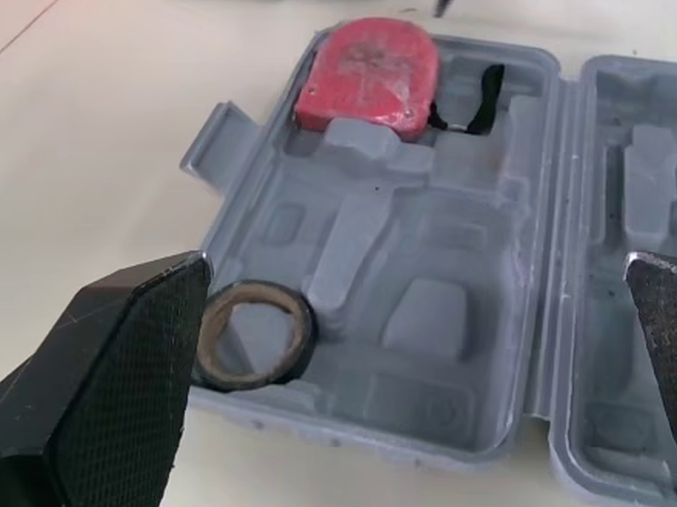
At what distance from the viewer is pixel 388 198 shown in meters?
0.241

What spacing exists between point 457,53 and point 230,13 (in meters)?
0.141

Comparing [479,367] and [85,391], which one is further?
[479,367]

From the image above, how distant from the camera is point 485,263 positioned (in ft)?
0.744

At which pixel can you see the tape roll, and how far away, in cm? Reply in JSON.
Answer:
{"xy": [253, 335], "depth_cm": 21.2}

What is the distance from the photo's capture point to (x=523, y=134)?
25.3cm

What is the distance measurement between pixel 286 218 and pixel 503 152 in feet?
0.315

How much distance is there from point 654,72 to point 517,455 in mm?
184

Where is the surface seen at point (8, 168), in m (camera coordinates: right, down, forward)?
(-0.154, -0.040, 0.285)

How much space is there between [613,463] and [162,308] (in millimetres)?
140

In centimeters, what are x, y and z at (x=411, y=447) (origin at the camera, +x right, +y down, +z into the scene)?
(2.1, 5.5, 17.4)

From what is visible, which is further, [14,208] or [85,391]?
[14,208]

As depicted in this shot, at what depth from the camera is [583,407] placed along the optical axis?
0.596ft

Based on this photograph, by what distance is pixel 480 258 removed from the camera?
228 millimetres

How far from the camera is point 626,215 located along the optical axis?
222 millimetres

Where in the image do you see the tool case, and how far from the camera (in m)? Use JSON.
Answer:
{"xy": [394, 263], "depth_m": 0.229}

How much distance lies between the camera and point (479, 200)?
0.804 feet

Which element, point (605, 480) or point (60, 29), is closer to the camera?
point (605, 480)

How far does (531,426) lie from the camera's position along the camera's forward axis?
191 mm
